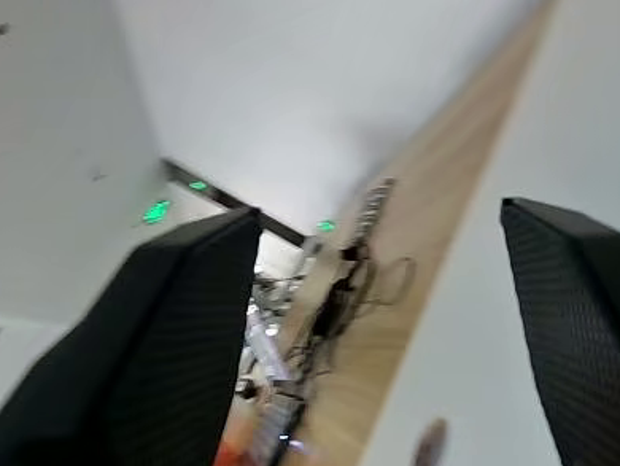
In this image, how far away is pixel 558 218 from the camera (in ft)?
0.256

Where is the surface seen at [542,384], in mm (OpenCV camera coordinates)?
(40, 26, 83)

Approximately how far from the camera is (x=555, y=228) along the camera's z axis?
2.87 inches

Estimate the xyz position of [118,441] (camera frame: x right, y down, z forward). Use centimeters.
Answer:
(-2.1, 2.3, 5.8)

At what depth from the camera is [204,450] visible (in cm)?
7.8

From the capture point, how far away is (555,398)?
0.077 metres

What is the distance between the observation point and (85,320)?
64 mm

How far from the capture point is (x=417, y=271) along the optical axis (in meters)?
0.694

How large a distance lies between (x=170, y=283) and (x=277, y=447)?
893mm

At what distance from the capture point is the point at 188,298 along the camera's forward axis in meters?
0.070

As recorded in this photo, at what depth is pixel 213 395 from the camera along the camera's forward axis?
0.080 m

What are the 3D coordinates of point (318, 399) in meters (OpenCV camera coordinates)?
(0.016, 0.278, 0.828)

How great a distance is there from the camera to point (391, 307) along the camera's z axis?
0.724 m

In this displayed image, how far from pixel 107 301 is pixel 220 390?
0.089 ft

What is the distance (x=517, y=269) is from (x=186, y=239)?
62mm
